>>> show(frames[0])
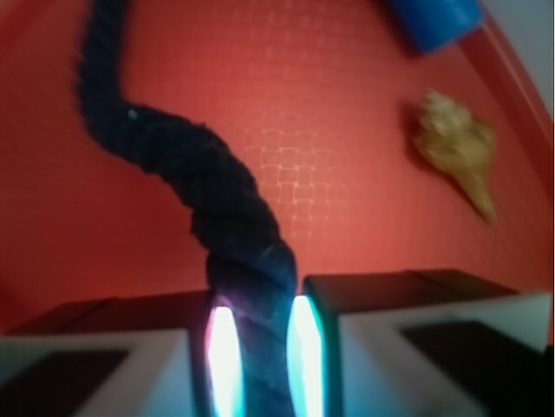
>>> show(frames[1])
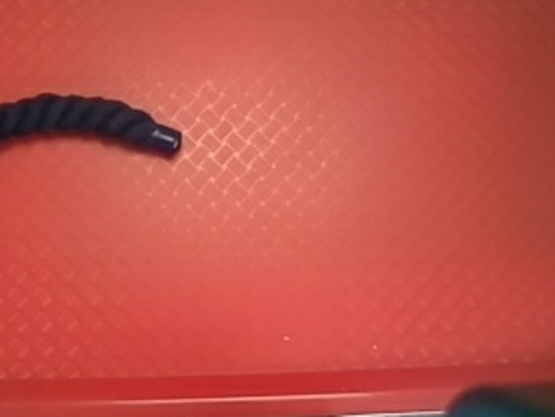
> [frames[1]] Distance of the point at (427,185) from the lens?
302 mm
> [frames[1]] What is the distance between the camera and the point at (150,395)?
266 mm
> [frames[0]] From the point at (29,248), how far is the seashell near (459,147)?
200 mm
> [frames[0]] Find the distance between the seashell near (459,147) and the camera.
120 mm
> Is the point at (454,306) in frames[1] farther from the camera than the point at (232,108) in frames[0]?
yep
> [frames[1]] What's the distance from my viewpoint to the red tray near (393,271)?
294 mm
